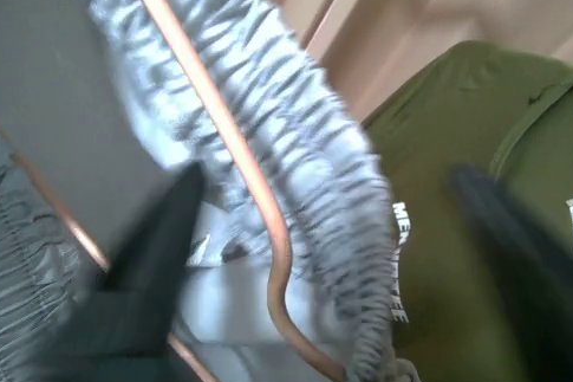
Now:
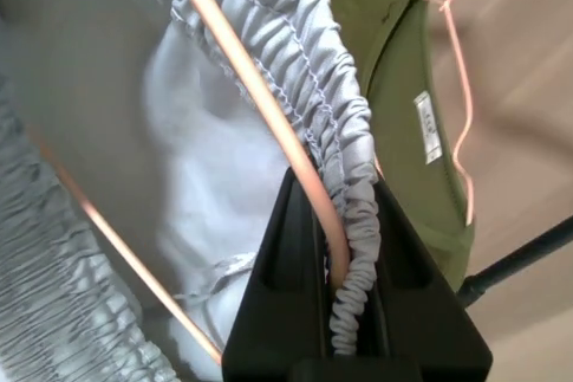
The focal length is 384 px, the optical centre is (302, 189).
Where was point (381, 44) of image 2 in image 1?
[526, 127]
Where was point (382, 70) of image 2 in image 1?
[523, 156]
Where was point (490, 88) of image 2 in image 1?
out of view
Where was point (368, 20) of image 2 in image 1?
[509, 97]
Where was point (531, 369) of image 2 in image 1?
out of view
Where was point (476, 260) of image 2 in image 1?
out of view
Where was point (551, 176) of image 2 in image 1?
out of view
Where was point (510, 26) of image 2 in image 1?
out of view
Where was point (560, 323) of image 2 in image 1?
out of view
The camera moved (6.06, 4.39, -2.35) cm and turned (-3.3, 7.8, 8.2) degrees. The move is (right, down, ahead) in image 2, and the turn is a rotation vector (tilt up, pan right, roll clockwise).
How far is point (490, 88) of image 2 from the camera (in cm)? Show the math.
Same point in image 1: out of view, so can't triangulate
Depth ~ 51.1 cm
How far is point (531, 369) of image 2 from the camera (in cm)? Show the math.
Same point in image 1: out of view, so can't triangulate
Depth ~ 67.0 cm
